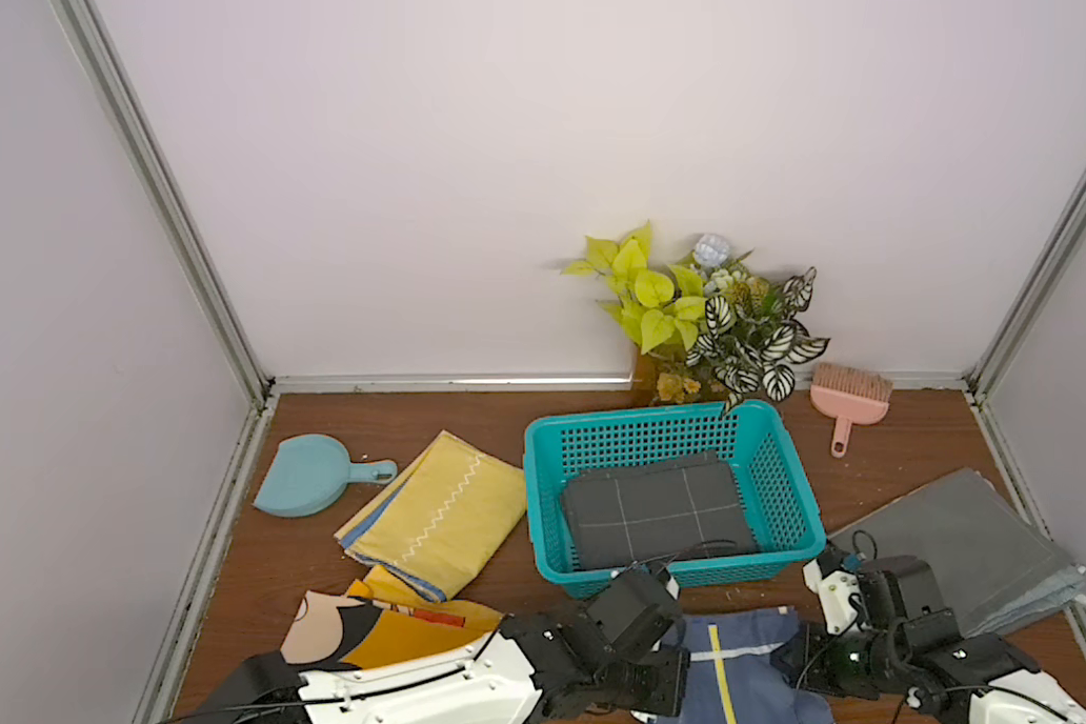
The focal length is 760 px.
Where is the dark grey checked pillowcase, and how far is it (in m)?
(685, 506), 1.062 m
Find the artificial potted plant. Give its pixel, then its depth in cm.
(688, 350), 92.6 cm
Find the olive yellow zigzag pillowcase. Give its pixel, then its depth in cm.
(431, 525), 105.1 cm
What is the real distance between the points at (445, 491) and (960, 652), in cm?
69.1
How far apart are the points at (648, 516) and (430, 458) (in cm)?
33.3
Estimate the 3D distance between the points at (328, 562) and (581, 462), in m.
0.374
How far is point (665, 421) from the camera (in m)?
1.065
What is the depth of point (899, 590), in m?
0.656
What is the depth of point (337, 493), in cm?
107.7
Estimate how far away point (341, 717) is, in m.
0.471
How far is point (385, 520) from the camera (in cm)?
106.1
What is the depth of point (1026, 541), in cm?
102.1
